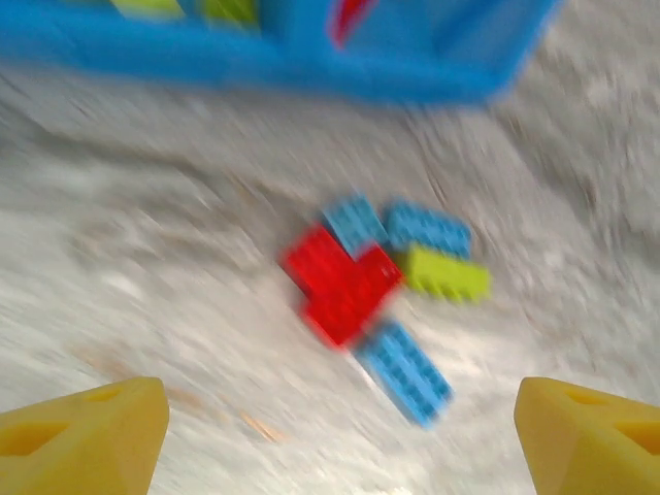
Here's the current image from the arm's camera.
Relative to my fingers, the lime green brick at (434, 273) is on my right.
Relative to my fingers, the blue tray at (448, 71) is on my right.
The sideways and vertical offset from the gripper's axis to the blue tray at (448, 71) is 7 centimetres right and 6 centimetres up.
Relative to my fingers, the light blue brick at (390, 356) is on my right.
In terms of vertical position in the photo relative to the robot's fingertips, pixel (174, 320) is further up.
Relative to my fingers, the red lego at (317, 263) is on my left.
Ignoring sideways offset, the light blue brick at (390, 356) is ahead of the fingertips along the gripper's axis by 13 centimetres.
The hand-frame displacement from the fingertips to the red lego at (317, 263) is 1 centimetre left, 4 centimetres down and 15 centimetres forward.
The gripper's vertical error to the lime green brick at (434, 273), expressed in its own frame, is 6 centimetres down.
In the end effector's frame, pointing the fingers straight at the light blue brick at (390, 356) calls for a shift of 3 centimetres right and 10 centimetres down.
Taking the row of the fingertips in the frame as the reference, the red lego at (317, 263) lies above it.
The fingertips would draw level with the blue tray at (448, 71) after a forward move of 22 centimetres.
